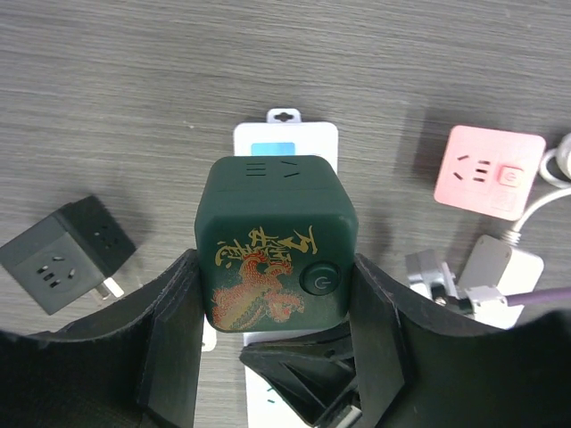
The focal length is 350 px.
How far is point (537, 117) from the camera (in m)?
0.305
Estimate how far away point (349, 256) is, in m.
0.125
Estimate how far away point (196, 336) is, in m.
0.114
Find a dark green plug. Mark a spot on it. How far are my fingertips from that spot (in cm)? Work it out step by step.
Where the fingertips would meet: pixel (278, 259), depth: about 14.9 cm
Dark green plug: pixel (277, 225), depth: about 11.6 cm
Forward = object depth - fingertip depth = 11.6 - 14.9 = -3.3 cm
Right of the fingertips: about 0.0 cm
Down from the fingertips: about -1.5 cm
Total distance = sqrt(forward^2 + right^2 + down^2) = sqrt((-3.3)^2 + 0.0^2 + (-1.5)^2) = 3.6 cm
